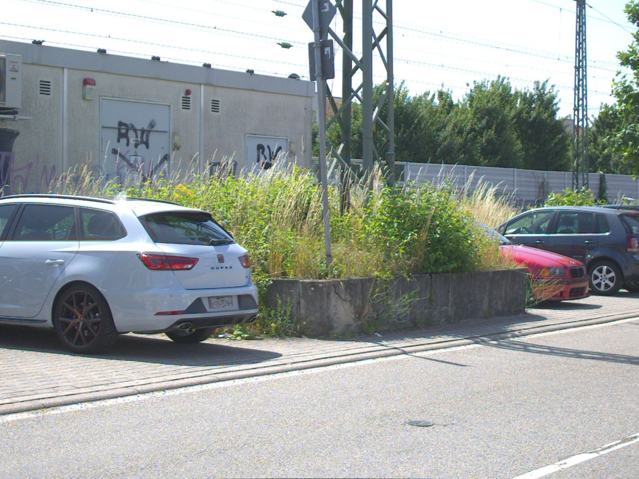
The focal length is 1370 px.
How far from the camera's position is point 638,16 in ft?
109

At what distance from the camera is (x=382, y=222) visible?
622 inches

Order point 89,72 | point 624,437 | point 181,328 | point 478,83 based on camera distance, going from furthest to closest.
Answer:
point 478,83 > point 89,72 > point 181,328 > point 624,437

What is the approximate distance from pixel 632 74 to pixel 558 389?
2216 centimetres

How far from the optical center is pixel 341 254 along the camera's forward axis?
15.0m

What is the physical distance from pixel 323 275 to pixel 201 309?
2775mm

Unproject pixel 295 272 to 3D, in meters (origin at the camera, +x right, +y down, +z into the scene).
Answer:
(-0.26, 0.36, 14.92)

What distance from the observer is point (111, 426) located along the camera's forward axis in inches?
361

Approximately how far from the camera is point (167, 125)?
70.7 ft

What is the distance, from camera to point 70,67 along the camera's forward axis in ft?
65.1

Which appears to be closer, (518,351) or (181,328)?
(181,328)

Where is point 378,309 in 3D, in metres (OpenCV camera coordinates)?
(0.63, 0.74, 14.67)

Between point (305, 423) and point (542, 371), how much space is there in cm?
414

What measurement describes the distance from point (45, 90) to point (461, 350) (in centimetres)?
806

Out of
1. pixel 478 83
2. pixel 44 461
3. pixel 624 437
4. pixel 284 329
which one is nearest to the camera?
pixel 44 461

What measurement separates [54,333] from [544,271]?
8.96 m

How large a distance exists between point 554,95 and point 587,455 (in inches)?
2848

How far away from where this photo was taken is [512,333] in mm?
16258

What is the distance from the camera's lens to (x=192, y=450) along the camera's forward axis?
334 inches

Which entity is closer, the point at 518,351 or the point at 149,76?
the point at 518,351

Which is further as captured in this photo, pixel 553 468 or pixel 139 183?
pixel 139 183

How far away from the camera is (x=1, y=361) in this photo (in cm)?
1216

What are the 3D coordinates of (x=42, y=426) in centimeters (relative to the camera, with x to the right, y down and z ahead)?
(-184, 124, 912)
